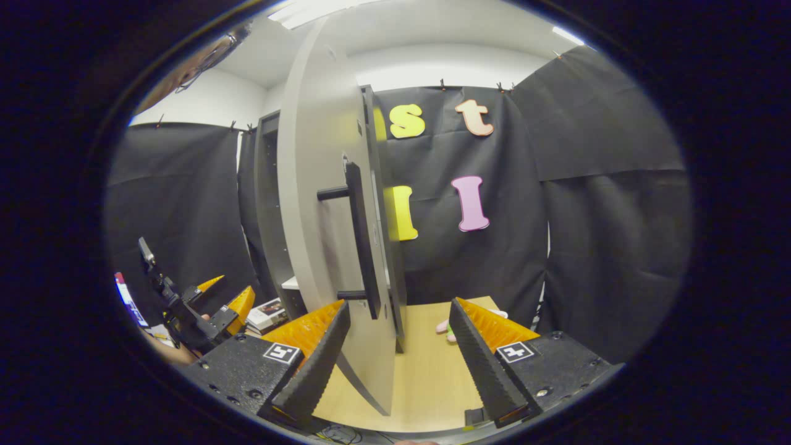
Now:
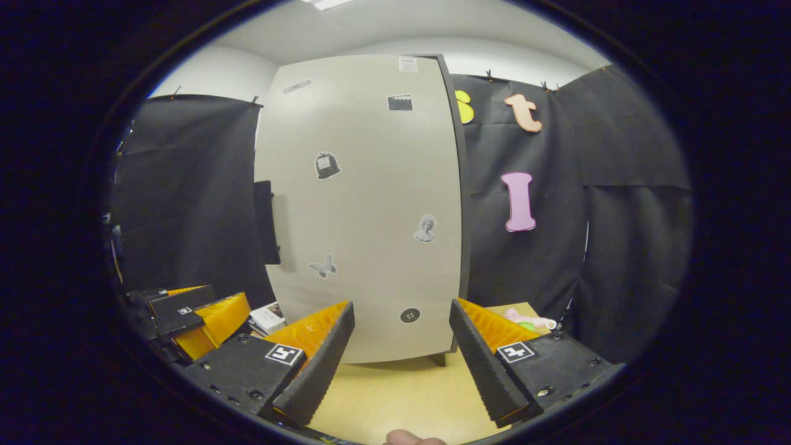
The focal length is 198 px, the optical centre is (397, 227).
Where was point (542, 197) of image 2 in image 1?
[496, 196]
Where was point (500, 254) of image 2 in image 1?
[457, 253]
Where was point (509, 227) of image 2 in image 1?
[462, 228]
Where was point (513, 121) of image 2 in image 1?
[463, 127]
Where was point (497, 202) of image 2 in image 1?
[449, 205]
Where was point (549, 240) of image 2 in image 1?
[508, 236]
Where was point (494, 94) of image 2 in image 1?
[445, 103]
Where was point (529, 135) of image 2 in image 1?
[480, 138]
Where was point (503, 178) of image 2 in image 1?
[453, 183]
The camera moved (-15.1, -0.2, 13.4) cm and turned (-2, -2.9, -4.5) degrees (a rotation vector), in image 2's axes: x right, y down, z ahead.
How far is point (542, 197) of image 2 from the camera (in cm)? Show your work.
Match in image 1: (496, 196)
Lens distortion: too large to triangulate
Depth by eye ≈ 82.3 cm
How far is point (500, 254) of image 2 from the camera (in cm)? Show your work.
Match in image 1: (457, 253)
Lens distortion: too large to triangulate
Depth by eye ≈ 89.5 cm
